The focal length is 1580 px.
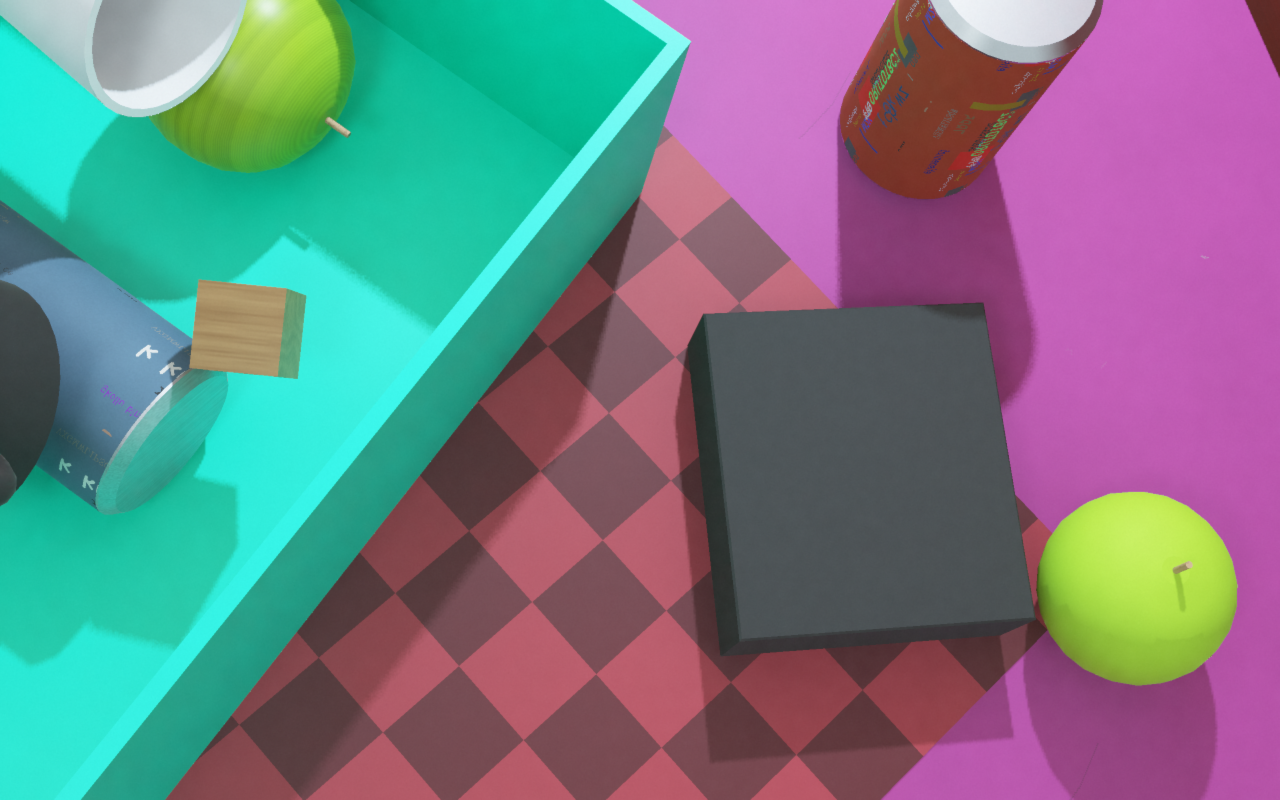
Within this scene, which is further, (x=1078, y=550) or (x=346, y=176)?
(x=346, y=176)

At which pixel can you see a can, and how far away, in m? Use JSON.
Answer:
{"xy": [954, 86], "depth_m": 0.569}

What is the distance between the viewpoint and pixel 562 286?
61.2 cm

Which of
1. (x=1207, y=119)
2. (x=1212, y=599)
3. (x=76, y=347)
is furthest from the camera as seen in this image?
(x=1207, y=119)

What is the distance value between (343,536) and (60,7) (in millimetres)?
190

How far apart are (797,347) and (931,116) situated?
0.329 ft

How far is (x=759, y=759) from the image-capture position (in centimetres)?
57.9

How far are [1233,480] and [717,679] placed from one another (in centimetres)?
22.9

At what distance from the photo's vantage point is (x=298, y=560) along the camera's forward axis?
0.490m

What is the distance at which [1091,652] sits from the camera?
0.566 metres

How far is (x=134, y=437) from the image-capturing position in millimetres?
517

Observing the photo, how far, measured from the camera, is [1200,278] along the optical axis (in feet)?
2.182

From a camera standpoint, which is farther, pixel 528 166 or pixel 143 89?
pixel 528 166

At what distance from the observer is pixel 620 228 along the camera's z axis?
635 millimetres

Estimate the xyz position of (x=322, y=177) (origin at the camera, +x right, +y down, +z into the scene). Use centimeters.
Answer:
(-12.5, -8.7, 62.0)

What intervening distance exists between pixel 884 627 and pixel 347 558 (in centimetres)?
19.3

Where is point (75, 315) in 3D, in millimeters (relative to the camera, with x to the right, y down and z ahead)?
(-187, -28, 525)

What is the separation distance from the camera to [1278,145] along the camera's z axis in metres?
0.690
